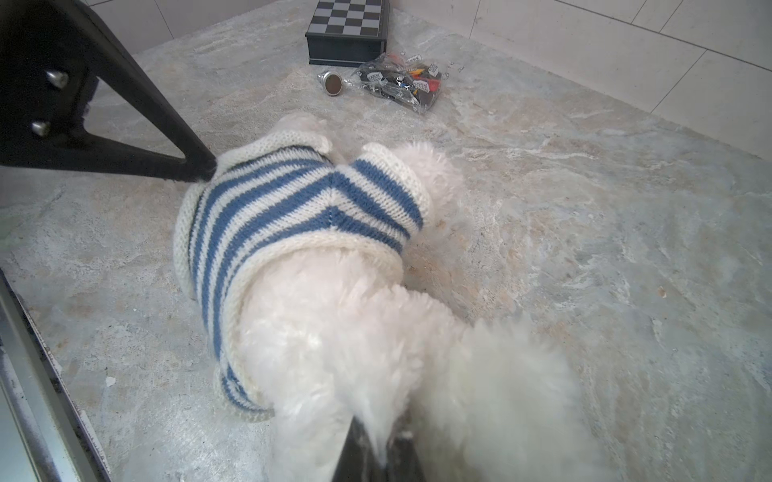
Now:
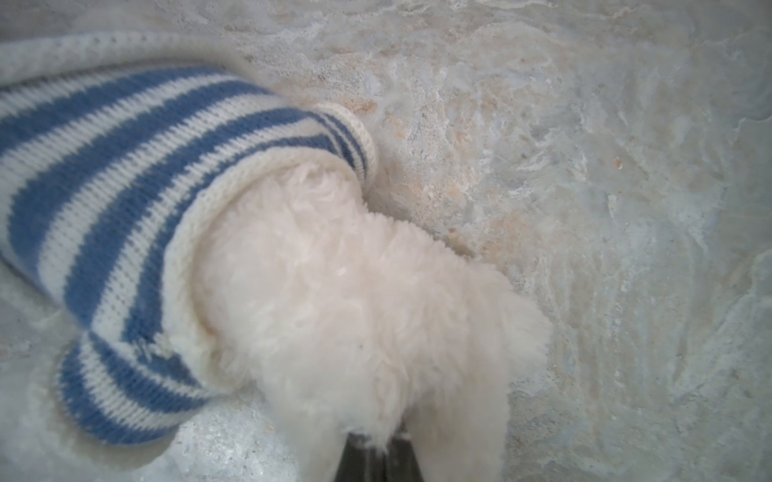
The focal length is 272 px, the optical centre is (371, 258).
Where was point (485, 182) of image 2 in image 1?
[533, 293]
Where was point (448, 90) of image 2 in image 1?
[502, 217]
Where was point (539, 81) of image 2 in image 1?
[582, 215]
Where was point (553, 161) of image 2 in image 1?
[596, 283]
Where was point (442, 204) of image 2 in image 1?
[495, 306]
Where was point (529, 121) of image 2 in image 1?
[573, 247]
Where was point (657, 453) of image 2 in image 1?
out of view
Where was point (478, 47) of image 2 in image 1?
[529, 186]
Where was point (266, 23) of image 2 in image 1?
hidden
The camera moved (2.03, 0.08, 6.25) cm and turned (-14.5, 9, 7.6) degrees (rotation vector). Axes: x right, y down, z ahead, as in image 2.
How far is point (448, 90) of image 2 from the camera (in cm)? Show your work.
In image 1: (502, 217)
Lens distortion: small, but non-square pixels can throw off triangulation
Depth by eye ≈ 23.5 cm
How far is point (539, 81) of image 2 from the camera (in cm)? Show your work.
In image 1: (582, 215)
Lens distortion: small, but non-square pixels can throw off triangulation
Depth by eye ≈ 25.1 cm
